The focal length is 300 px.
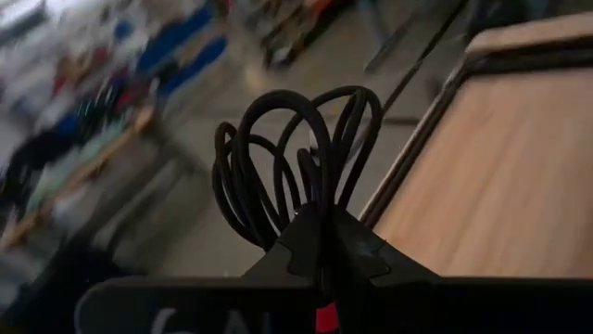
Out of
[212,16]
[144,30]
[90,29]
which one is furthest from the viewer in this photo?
[212,16]

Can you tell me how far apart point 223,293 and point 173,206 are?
3.07 m

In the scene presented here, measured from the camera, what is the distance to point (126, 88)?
3190mm

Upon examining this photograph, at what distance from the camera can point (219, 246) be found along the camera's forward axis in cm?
209.1

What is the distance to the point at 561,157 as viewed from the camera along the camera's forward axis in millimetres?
432

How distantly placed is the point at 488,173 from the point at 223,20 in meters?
4.01

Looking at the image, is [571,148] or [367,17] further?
[367,17]

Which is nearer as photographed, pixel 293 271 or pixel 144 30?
pixel 293 271

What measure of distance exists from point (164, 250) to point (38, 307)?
2.627ft

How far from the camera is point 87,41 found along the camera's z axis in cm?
291.1

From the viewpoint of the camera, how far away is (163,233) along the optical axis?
258.9 cm

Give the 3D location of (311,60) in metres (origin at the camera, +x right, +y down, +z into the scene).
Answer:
(0.180, -1.520, 4.171)

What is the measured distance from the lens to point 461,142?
54.8 centimetres

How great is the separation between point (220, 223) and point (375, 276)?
233.4 centimetres

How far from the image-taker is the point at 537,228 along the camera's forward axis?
1.256 ft

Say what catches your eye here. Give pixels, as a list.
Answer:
- coiled black cable (321, 146)

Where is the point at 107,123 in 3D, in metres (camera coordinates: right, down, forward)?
(-1.771, -0.428, 2.760)

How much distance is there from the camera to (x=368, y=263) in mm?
66
